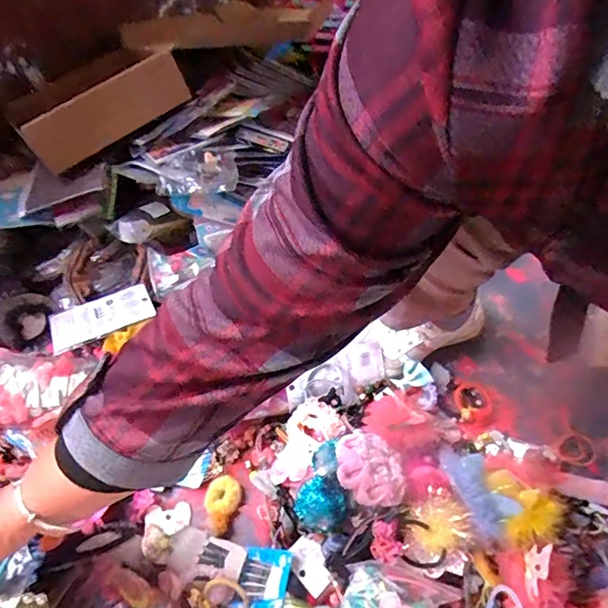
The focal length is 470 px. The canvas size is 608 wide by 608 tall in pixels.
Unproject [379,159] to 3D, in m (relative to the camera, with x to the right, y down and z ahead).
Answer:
(0.032, -0.061, 0.199)

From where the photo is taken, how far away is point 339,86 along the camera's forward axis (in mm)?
201

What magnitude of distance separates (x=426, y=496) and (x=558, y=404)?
0.268m

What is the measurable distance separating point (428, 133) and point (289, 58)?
100.3 centimetres

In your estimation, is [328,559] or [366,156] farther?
[328,559]

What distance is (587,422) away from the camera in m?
0.650

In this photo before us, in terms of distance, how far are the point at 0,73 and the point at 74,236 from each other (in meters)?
0.468

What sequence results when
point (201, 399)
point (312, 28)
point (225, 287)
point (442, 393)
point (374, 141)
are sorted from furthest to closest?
point (312, 28)
point (442, 393)
point (201, 399)
point (225, 287)
point (374, 141)

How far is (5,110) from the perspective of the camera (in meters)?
0.994

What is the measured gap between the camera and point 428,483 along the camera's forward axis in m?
0.528

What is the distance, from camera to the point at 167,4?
1341mm

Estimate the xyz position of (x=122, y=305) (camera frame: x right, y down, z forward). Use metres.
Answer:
(-0.268, 0.002, 0.698)

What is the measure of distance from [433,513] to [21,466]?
0.476m

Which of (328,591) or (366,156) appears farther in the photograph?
(328,591)

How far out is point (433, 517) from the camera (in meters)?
0.491

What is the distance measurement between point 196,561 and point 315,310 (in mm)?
455

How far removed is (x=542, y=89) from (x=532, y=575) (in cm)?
49.4

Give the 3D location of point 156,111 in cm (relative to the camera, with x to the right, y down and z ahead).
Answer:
(-43.7, -57.2, 139.9)

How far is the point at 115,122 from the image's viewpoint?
4.247ft

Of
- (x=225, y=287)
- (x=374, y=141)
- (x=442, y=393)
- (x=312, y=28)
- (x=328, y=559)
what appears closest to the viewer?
(x=374, y=141)

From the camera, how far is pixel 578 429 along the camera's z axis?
0.645 meters

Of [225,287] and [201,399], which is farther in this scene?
[201,399]

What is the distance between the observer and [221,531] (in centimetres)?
58.6
